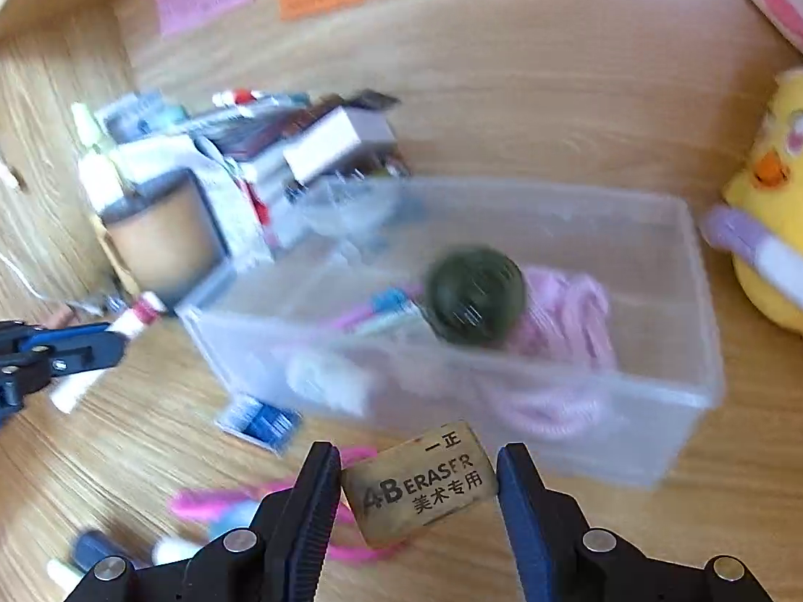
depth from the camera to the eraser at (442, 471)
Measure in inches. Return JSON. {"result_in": 4.6}
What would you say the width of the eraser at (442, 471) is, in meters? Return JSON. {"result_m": 0.023}
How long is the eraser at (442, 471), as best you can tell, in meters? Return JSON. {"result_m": 0.039}
